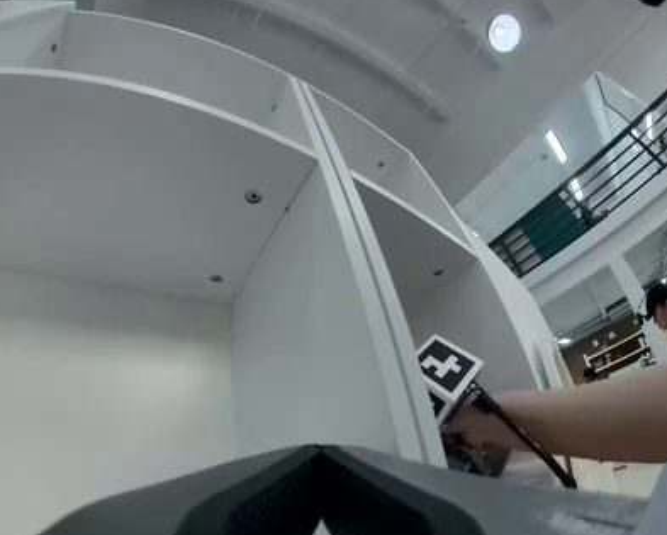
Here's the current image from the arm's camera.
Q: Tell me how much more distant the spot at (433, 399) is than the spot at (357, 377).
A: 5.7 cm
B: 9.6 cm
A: B
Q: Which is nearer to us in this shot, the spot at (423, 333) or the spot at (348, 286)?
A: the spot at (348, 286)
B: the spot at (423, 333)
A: A
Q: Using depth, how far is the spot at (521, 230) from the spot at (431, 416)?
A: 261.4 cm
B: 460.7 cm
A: B
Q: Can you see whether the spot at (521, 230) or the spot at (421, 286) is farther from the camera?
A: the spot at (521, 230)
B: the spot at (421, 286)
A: A
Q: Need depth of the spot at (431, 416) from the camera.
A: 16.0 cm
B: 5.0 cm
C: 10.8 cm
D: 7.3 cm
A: C
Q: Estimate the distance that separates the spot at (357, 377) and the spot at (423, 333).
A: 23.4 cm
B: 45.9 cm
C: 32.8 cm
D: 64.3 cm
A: C
